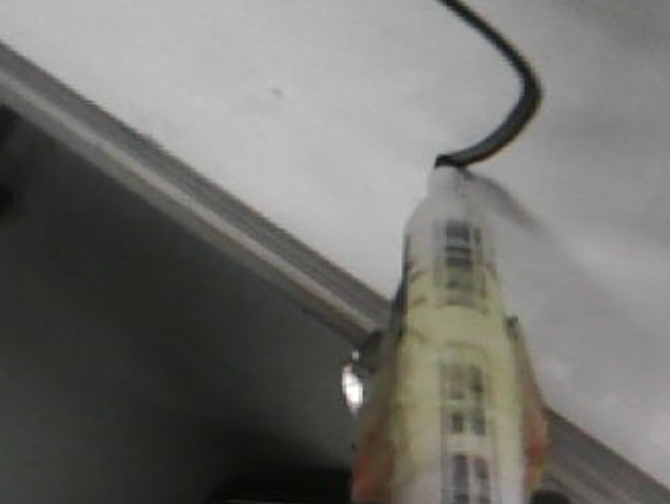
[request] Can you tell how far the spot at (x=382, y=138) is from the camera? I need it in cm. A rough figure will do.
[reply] About 19 centimetres
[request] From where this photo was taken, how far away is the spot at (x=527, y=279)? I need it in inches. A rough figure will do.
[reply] About 7 inches
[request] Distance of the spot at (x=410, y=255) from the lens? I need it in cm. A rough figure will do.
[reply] About 15 centimetres
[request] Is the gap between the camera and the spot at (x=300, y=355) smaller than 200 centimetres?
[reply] Yes
